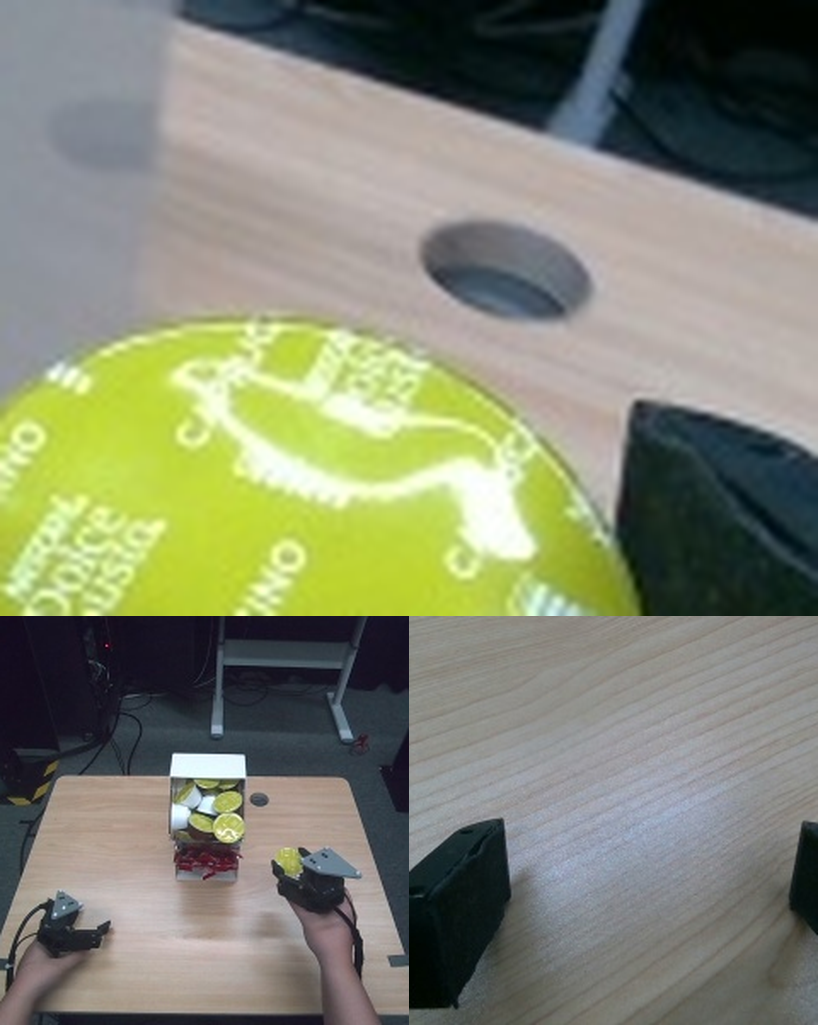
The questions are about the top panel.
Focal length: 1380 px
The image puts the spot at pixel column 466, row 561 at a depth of 3.8in.
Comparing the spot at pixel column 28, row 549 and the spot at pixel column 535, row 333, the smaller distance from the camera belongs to the spot at pixel column 28, row 549.
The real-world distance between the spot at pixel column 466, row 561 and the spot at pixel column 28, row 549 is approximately 1.2in.
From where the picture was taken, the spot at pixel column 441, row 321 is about 15.2in away.
